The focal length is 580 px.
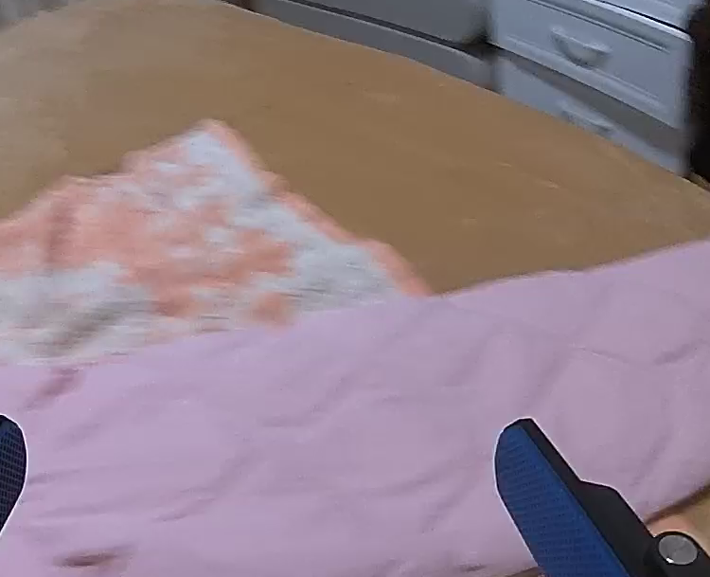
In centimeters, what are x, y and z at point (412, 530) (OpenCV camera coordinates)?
(2.9, 11.0, 25.1)

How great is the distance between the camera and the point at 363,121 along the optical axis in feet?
1.791

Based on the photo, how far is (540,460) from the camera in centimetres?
10.0

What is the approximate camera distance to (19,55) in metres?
0.979

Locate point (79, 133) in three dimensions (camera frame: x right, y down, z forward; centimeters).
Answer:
(-33.1, -18.9, 63.0)

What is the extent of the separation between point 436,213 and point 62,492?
12.37 inches

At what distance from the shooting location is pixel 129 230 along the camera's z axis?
1.491 ft

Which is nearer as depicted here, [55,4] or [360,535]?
[360,535]

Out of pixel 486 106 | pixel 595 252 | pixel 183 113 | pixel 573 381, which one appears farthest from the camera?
pixel 183 113

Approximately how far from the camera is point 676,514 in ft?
0.805

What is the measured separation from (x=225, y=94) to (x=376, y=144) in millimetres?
234

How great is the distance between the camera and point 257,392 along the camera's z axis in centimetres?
32.3

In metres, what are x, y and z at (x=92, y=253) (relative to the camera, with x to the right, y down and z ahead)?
(-0.210, -0.027, 0.434)

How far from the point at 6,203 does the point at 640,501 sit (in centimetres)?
61.2

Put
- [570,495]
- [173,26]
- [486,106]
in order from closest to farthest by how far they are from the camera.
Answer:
[570,495], [486,106], [173,26]

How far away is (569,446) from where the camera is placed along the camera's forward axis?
263mm

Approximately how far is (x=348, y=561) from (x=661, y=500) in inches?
6.06

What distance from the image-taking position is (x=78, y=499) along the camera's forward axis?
243 mm

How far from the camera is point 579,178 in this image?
17.46 inches

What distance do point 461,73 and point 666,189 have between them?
43.27 inches

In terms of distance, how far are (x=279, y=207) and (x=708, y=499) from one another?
1.199ft

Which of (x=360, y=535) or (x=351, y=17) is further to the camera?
(x=351, y=17)

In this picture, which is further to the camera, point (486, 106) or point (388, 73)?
point (388, 73)
